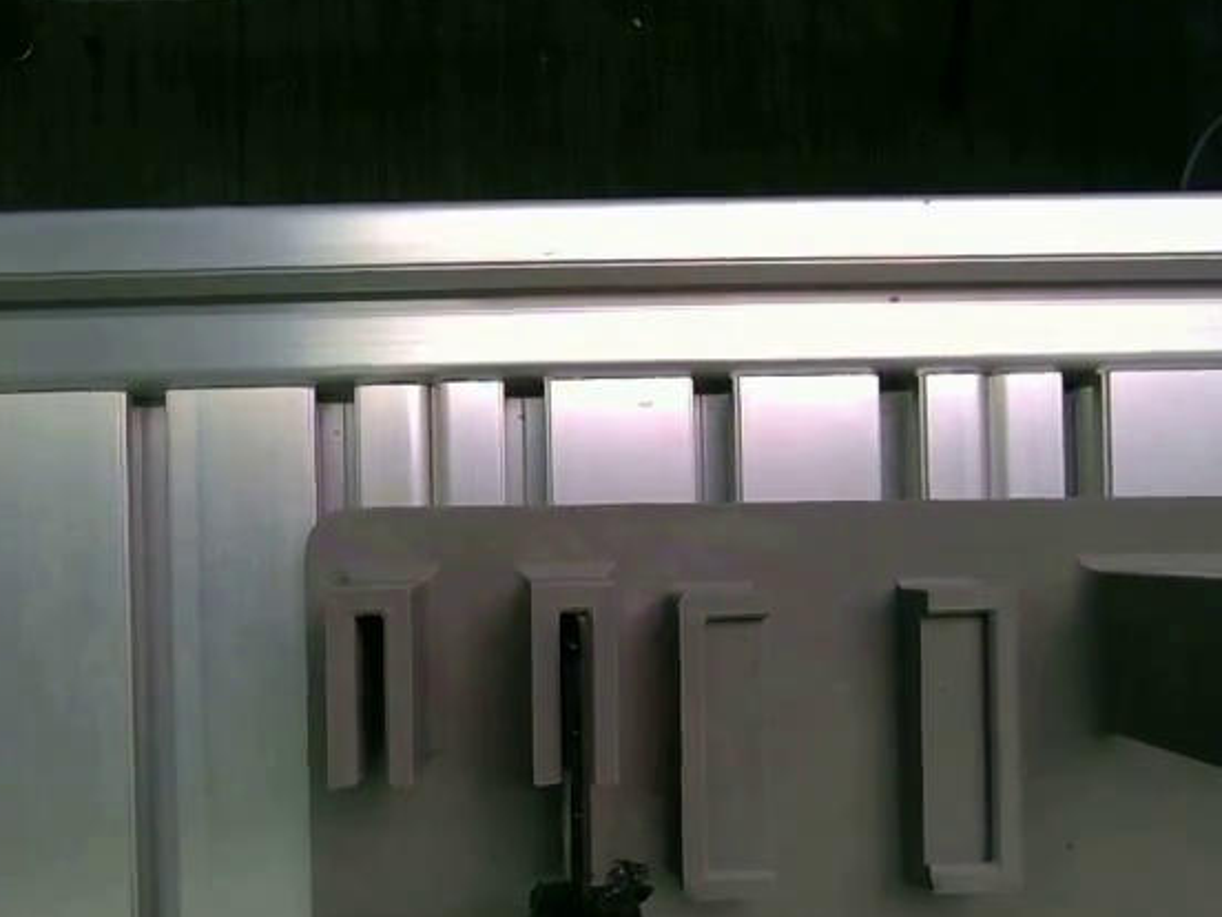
Q1. The grey holder block near [959, 623]: how long? (in mm) Return JSON.
A1. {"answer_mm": 60}

Q2. i need the depth for the grey holder block near [959, 623]
(in mm) Return JSON.
A2. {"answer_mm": 170}

